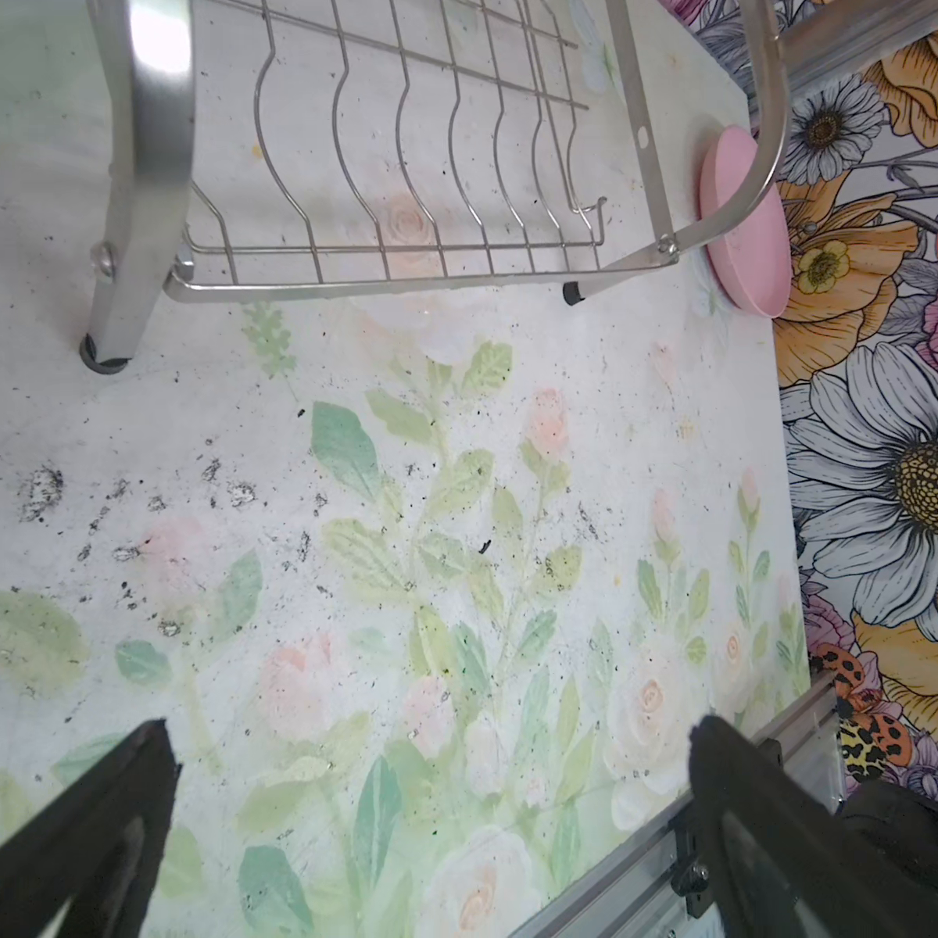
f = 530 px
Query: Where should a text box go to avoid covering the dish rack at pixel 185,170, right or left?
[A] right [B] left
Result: A
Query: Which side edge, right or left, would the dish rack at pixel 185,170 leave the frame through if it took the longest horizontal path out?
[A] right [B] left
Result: A
